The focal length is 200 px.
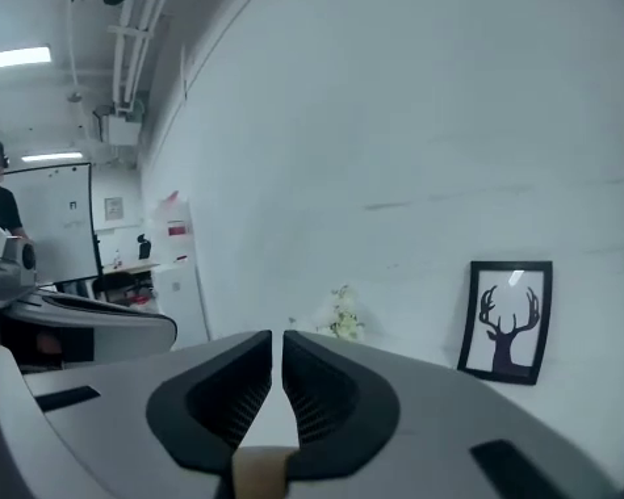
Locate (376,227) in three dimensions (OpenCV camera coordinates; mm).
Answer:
(147, -48, 448)

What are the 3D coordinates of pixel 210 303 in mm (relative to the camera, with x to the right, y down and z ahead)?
(-661, 375, 1202)

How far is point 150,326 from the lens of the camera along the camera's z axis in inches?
4.49

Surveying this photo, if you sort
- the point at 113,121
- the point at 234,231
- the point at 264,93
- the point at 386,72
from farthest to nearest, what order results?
the point at 113,121 → the point at 234,231 → the point at 264,93 → the point at 386,72

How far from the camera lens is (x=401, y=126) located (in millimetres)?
362

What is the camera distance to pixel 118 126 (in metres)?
1.723

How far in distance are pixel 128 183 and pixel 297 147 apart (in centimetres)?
482.5

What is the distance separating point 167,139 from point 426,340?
7.673 feet

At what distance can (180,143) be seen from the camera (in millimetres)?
1219

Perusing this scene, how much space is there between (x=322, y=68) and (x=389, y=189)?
39.0cm

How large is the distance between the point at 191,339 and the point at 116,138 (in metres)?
3.246

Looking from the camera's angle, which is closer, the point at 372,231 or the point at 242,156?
the point at 372,231

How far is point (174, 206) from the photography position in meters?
1.164

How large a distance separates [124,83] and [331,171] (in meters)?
2.621

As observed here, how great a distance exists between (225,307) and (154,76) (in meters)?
3.242

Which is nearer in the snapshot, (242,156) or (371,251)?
(371,251)

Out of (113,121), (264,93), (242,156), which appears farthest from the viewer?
(113,121)

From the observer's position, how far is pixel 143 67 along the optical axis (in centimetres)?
137.2

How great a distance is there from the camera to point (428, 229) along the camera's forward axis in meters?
0.378

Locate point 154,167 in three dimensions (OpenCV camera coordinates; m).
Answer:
(-2.082, -1.080, 2.016)

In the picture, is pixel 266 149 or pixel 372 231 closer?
pixel 372 231

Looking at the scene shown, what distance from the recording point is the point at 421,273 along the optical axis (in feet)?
1.321

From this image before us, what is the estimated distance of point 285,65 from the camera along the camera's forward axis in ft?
1.632
